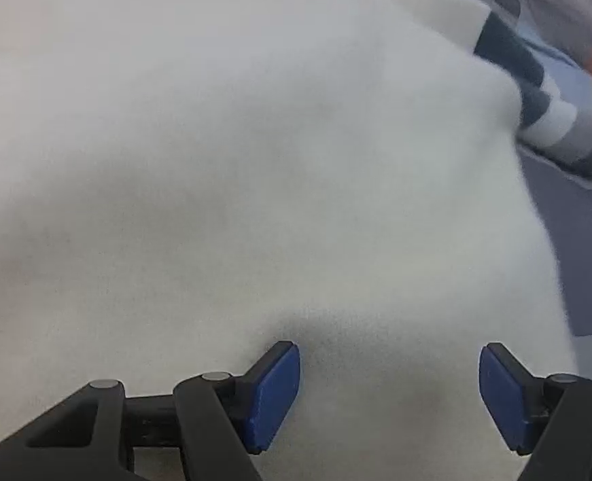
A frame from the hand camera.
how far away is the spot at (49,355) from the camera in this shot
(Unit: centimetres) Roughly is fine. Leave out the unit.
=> 13
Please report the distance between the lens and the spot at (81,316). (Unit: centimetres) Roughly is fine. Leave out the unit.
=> 15
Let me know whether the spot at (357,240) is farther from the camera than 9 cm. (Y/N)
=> Y
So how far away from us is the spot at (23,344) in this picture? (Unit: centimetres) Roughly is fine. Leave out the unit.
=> 13
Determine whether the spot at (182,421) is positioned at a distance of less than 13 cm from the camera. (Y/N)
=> Y
